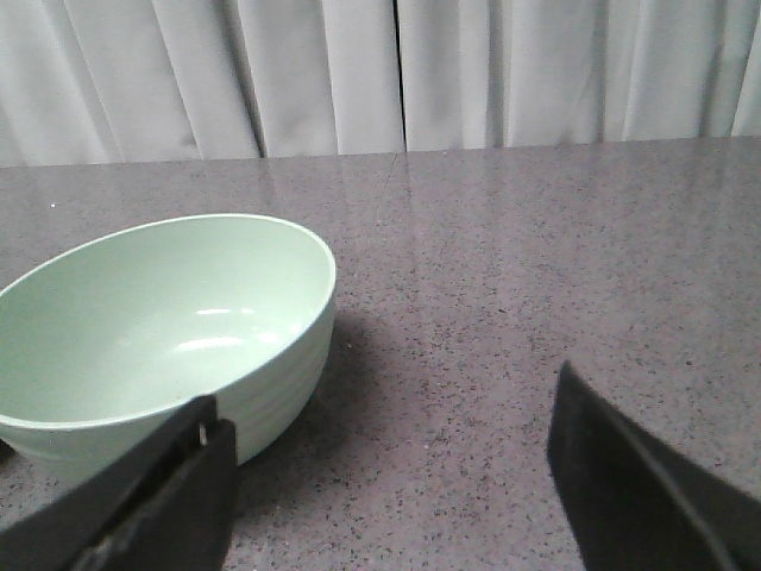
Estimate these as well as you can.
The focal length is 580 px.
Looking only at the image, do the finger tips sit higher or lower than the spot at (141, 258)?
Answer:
In the image, the finger tips appear lower than the spot at (141, 258).
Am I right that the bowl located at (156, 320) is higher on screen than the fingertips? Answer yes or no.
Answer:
Yes.
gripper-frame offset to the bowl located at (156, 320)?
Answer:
Move the gripper 16 centimetres to the left, 10 centimetres down and 27 centimetres forward.
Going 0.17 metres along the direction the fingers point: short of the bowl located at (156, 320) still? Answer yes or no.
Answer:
yes
